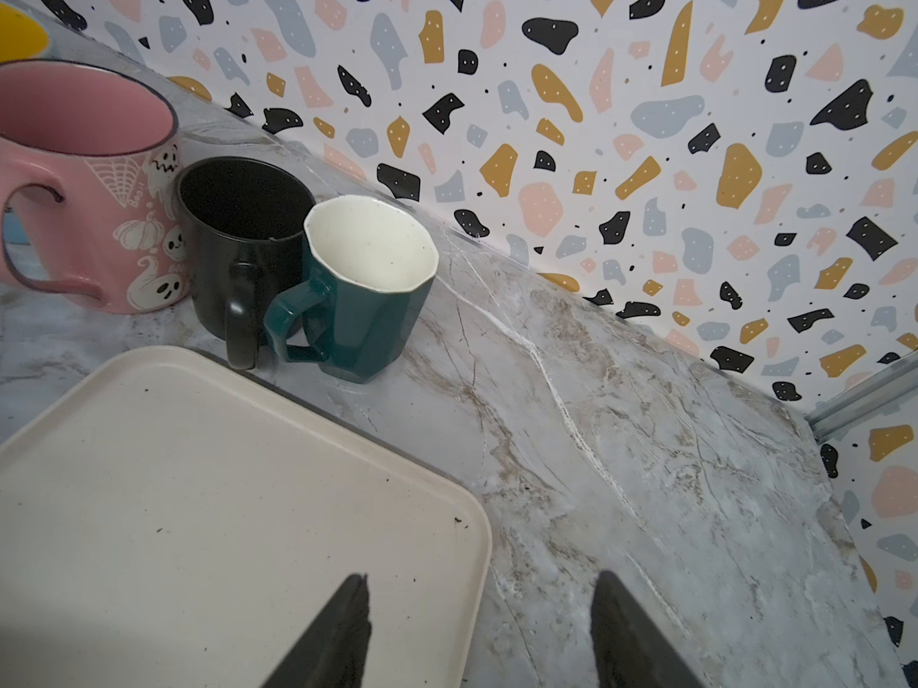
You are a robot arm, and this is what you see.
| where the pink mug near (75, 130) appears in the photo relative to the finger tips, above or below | above |
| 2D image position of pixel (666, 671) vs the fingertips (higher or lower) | lower |
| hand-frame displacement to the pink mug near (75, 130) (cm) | 25 left; 9 up; 23 forward |
